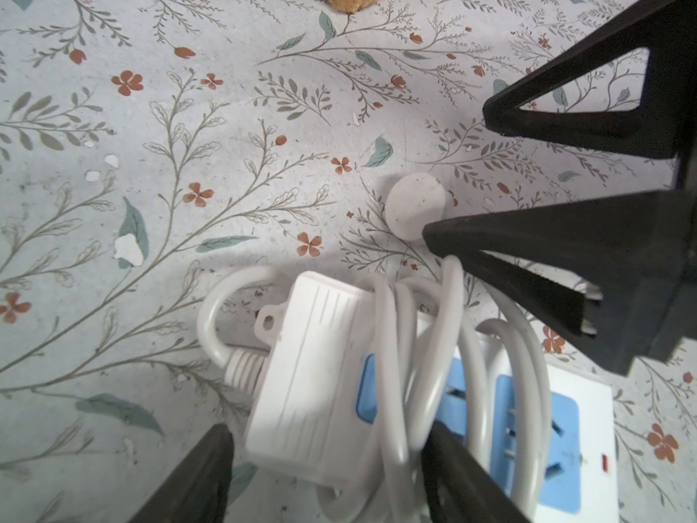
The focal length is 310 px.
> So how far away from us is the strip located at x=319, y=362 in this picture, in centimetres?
Relative to the camera, the strip located at x=319, y=362 sits at a depth of 9.8cm.
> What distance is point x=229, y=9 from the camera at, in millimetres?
The range from the camera to point x=229, y=9 is 204mm.
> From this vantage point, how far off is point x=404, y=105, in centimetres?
Along the camera's viewing axis, point x=404, y=105 is 21.3cm out.
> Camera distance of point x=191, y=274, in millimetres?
From the viewpoint of this photo, point x=191, y=274 is 138mm away.
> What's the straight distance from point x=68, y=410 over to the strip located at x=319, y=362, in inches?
The estimated distance from the strip located at x=319, y=362 to point x=68, y=410 is 3.9in.
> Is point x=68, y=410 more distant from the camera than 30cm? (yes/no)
No.
